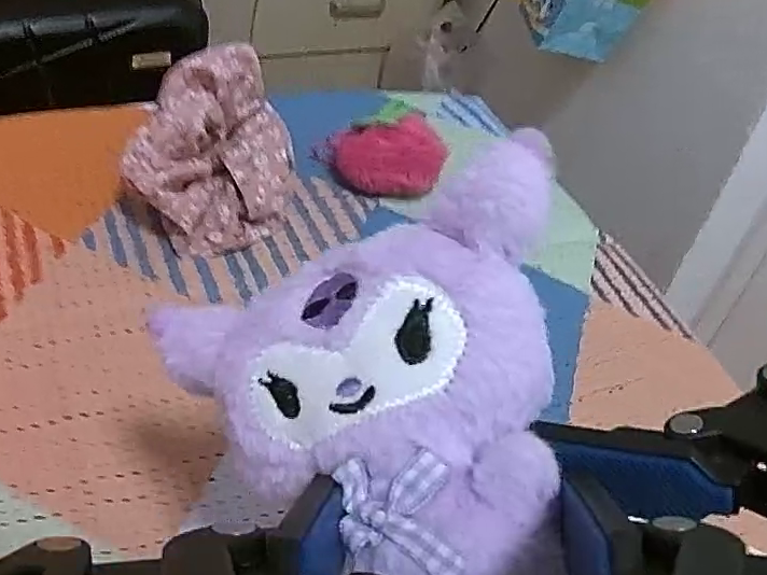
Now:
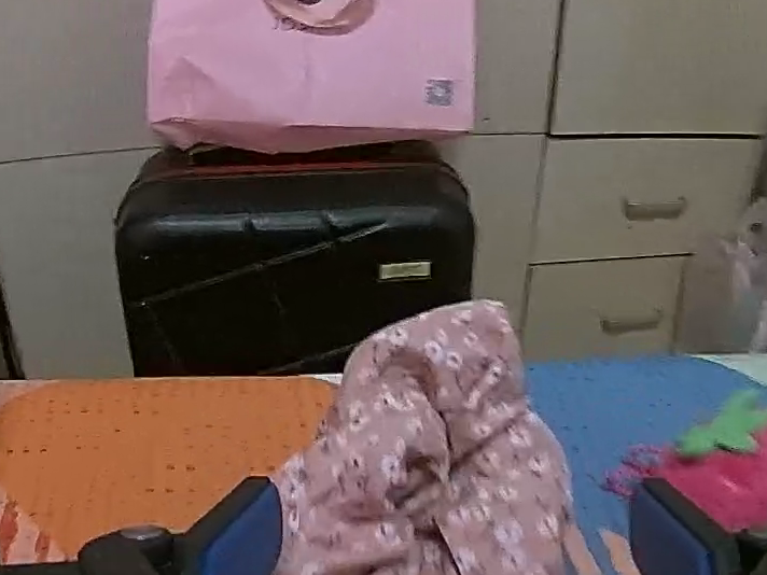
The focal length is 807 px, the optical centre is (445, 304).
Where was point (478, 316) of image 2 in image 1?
[239, 51]
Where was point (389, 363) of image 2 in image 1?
[191, 76]
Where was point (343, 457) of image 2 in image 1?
[171, 122]
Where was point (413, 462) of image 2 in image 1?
[208, 127]
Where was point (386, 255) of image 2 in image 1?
[136, 48]
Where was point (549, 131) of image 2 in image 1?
out of view
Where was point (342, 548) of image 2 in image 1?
[175, 169]
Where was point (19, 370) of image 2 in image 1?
out of view
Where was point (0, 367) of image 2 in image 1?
out of view
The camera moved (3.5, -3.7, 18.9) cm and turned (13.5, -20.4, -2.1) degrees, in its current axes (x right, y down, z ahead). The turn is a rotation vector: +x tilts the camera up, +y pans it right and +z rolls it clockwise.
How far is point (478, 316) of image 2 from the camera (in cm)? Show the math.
Same point in image 1: (239, 51)
Lens distortion: too large to triangulate
Estimated depth ≈ 23.3 cm
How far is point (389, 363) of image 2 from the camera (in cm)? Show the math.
Same point in image 1: (191, 76)
Lens distortion: too large to triangulate
Estimated depth ≈ 22.6 cm
